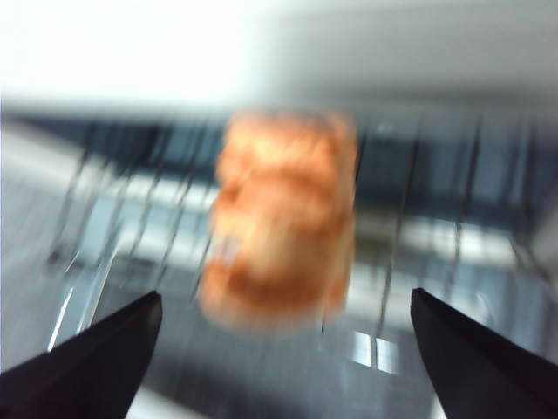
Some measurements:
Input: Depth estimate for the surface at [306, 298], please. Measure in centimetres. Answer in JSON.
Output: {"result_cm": 13.5}
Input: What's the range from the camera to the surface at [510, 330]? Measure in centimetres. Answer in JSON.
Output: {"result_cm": 20.2}
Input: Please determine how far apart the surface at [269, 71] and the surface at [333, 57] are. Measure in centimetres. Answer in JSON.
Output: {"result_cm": 1.3}
